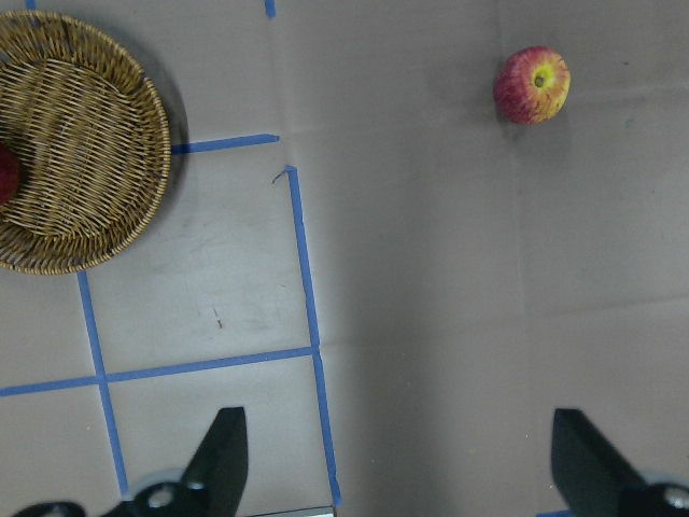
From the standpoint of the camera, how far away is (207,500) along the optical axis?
0.107m

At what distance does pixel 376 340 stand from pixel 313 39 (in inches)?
12.73

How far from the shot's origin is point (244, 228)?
0.531 m

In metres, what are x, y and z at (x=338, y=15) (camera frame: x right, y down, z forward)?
(-0.015, -0.244, 0.504)

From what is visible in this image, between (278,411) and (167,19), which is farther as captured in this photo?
(278,411)

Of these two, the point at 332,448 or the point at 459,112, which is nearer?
the point at 459,112

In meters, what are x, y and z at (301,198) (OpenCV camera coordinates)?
(-0.055, -0.063, 0.530)

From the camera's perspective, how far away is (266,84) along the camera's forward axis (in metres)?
0.510

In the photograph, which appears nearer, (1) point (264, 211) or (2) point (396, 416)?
(1) point (264, 211)

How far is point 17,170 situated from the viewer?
485 millimetres

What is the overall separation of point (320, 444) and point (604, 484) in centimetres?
49.6

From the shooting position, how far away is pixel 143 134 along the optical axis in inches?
19.71

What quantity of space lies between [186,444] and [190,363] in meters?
0.095

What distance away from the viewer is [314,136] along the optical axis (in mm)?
522

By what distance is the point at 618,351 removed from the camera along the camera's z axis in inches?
22.97

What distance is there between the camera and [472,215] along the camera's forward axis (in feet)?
1.789

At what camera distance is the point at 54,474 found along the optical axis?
1.832ft

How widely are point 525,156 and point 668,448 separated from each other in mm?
401

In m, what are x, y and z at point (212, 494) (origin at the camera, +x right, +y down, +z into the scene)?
(-0.031, 0.051, 0.109)

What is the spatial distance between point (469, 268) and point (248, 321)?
0.249 metres

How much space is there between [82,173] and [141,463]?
32.2cm
